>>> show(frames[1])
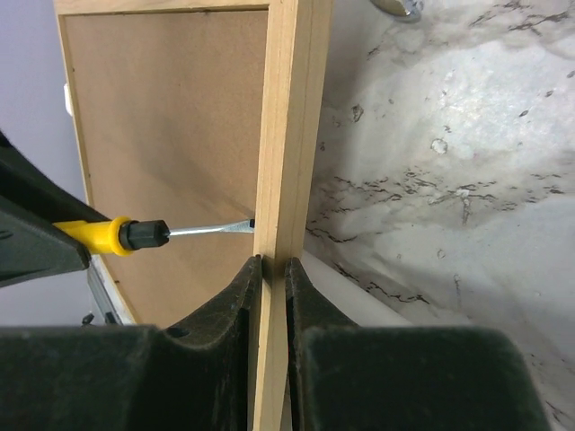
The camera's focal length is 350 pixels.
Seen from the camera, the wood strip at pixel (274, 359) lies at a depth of seventeen centimetres.
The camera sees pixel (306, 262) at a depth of nineteen centimetres.
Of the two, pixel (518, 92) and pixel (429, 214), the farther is pixel (429, 214).
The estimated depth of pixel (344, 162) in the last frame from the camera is sixteen centimetres.
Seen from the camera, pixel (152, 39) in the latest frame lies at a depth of twenty-one centimetres.
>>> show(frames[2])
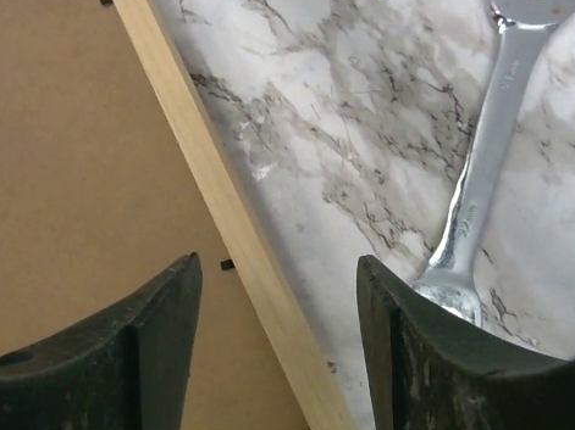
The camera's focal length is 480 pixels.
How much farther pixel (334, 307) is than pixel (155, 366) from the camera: fifteen centimetres.
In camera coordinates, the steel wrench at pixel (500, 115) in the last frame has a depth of twenty-four centimetres.
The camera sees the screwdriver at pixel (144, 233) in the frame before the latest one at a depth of sixteen centimetres.
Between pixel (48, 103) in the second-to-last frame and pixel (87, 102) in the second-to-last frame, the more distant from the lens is pixel (48, 103) in the second-to-last frame.
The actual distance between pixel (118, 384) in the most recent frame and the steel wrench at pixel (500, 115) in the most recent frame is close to twenty-three centimetres.
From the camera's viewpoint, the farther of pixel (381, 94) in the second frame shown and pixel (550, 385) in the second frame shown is pixel (381, 94) in the second frame shown.
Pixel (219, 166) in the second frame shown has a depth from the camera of twenty-two centimetres.
